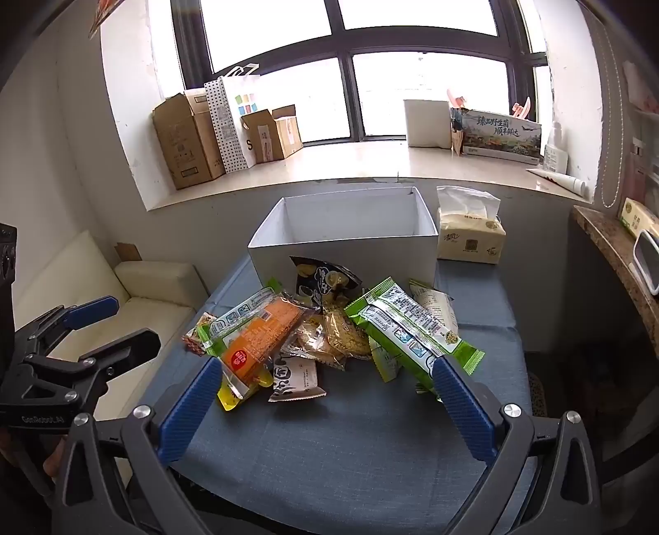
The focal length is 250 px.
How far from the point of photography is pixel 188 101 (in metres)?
0.631

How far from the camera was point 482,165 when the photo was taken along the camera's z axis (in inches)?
21.82

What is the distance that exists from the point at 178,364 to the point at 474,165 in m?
0.832

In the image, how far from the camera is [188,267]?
2.933 feet

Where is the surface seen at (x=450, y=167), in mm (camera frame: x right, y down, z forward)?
(325, -305, 547)

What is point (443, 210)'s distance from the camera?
444 mm

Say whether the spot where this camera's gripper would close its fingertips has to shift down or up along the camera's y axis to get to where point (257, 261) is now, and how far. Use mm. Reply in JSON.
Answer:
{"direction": "up", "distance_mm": 75}

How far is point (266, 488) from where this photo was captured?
214 millimetres

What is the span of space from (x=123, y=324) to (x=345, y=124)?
135.5cm

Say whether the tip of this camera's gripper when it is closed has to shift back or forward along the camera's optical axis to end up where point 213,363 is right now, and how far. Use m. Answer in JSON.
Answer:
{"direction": "back", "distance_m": 0.027}

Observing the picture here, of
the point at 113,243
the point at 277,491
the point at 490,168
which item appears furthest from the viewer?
the point at 113,243

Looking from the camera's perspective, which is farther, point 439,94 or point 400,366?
point 439,94

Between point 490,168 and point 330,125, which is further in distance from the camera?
point 330,125

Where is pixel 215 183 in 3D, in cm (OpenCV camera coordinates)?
(-39.3, -36.4, 79.8)

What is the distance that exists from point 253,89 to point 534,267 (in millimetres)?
1213

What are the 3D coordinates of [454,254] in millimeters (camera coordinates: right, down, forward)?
(254, -61, 449)

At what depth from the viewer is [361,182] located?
0.544 metres

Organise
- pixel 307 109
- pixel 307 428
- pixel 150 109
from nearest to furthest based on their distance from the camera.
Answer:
pixel 307 428
pixel 150 109
pixel 307 109

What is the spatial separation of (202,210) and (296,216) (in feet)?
1.236

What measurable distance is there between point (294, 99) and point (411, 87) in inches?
20.39

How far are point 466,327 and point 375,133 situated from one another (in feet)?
3.101

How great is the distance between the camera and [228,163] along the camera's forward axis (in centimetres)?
86.3

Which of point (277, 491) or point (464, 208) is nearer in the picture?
point (277, 491)

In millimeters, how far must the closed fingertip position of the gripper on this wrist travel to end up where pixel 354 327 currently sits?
213

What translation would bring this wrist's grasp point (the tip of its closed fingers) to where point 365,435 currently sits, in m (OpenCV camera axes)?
(0.047, 0.137, 0.125)

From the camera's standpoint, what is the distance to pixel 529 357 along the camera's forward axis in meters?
0.737

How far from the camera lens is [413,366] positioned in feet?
0.773
